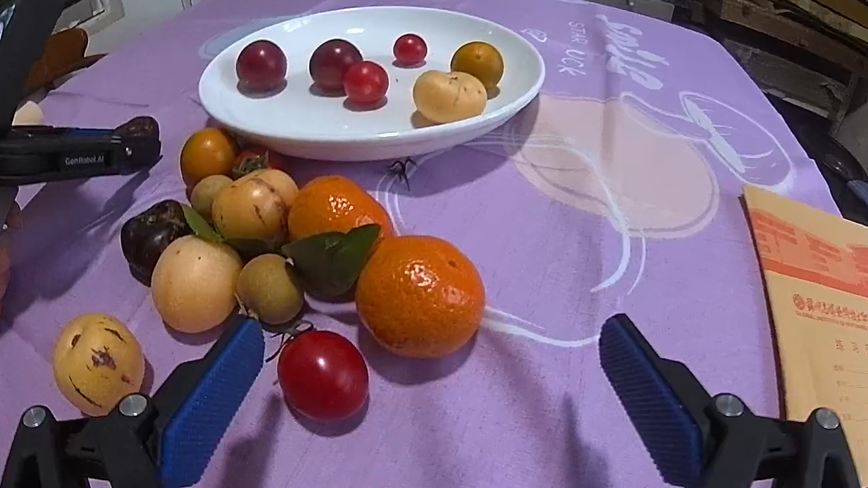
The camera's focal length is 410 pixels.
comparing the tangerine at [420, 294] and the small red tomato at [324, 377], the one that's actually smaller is the small red tomato.
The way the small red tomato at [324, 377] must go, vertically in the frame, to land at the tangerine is up.
